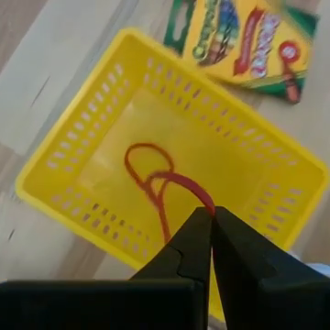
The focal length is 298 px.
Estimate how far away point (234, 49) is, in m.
0.222
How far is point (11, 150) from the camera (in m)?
0.211
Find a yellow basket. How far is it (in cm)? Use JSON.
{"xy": [73, 147], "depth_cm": 18.4}
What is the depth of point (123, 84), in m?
0.196
